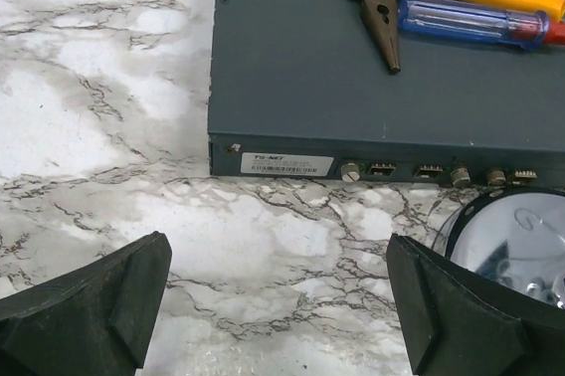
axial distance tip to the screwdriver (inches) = 6.2
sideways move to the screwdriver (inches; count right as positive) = 4.9
